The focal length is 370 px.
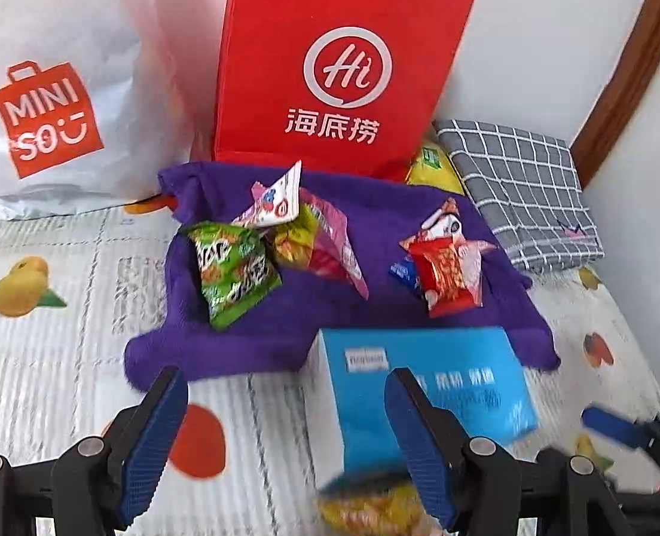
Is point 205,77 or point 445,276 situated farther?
point 205,77

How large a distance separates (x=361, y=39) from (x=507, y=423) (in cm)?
32.7

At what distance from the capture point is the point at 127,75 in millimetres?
221

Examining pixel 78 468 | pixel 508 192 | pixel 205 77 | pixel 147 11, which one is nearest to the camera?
pixel 78 468

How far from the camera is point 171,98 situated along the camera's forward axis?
284 mm

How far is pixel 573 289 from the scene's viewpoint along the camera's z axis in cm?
45.5

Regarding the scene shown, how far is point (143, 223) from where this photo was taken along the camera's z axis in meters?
0.31

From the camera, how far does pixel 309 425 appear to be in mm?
226

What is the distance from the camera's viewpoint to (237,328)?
0.854 ft

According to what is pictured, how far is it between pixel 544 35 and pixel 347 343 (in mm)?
568

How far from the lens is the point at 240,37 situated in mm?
259

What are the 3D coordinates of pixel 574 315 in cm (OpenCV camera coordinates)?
(33.1, 6.0, 41.1)

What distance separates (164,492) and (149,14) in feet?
1.16

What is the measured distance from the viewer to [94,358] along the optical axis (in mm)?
213

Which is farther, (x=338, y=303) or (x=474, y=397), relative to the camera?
(x=338, y=303)

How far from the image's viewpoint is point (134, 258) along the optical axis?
0.28 meters

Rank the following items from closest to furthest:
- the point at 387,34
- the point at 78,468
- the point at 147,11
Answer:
the point at 78,468 → the point at 147,11 → the point at 387,34

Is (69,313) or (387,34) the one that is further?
(387,34)

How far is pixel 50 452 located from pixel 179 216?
0.690ft

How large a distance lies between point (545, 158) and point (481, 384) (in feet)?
1.63

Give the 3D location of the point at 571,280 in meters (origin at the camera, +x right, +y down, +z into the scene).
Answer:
(0.367, 0.016, 0.469)

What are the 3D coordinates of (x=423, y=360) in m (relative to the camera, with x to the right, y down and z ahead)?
(0.060, 0.057, 0.221)

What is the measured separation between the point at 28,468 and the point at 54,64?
10.66 inches
